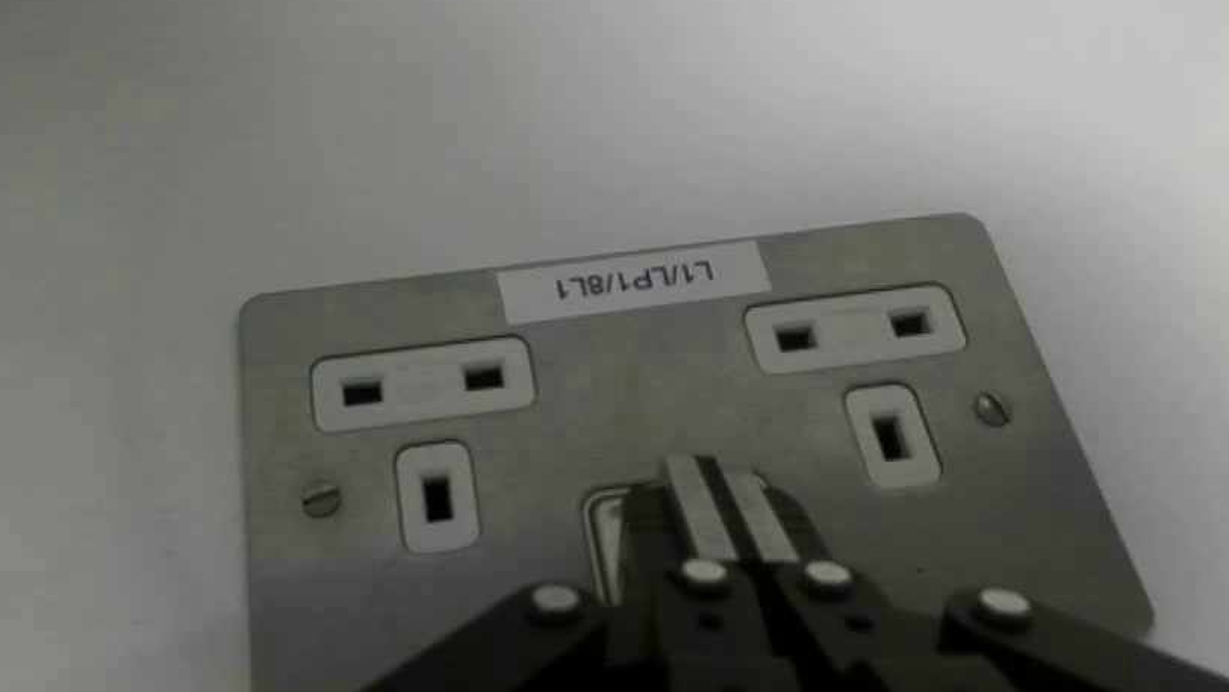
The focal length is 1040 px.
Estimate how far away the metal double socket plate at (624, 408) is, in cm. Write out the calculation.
Actual span ~ 14.8 cm
Opposite edges: (243, 522), (1070, 421)
Span in the image = sqrt((1070 - 243)**2 + (522 - 421)**2) = 833 px
Depth = focal length * actual span / span in the image = 1040 * 14.8 / 833 = 18.5 cm
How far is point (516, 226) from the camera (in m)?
0.20
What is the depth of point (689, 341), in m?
0.19
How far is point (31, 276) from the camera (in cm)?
20.0
